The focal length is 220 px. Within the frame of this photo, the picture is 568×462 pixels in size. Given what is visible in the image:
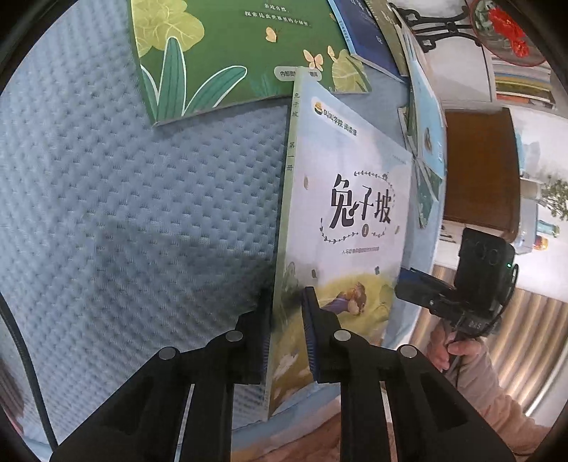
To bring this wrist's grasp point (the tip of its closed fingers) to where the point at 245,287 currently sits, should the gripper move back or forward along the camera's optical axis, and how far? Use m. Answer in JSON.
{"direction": "back", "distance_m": 0.029}

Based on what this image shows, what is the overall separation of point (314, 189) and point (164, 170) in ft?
0.241

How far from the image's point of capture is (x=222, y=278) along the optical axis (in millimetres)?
92

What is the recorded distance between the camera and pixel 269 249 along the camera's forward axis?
10.6 centimetres

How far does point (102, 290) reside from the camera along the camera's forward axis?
0.192 feet

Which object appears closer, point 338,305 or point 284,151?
point 284,151

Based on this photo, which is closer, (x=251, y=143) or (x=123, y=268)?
(x=123, y=268)

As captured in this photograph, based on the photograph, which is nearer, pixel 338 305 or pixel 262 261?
pixel 262 261

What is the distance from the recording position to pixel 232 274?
95 mm

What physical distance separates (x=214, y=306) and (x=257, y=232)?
40mm

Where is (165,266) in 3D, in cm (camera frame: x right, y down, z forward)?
(-4.4, 1.1, 7.5)

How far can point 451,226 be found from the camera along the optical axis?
56.9cm

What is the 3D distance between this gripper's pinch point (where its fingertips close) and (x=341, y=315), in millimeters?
58

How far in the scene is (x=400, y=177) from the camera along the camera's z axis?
179mm

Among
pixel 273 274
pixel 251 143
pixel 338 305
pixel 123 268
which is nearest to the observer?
pixel 123 268

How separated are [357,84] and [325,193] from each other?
9.3 cm

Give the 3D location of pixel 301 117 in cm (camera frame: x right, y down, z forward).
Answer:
(1.0, -5.9, 9.6)

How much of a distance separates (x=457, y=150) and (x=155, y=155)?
0.720 metres

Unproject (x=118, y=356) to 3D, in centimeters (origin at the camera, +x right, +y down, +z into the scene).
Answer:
(-7.0, 5.1, 6.3)

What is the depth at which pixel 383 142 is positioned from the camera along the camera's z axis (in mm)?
152

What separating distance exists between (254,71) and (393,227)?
170mm

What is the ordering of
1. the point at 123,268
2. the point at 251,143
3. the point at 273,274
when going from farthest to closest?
the point at 273,274, the point at 251,143, the point at 123,268

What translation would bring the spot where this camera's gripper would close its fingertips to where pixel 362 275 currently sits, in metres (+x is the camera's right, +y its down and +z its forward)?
(0.065, -0.004, 0.031)

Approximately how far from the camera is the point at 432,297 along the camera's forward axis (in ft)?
0.560

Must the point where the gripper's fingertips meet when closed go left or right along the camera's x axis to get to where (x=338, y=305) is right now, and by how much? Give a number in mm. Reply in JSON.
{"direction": "right", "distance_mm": 42}

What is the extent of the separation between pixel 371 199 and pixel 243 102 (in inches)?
4.42

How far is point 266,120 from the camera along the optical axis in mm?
90
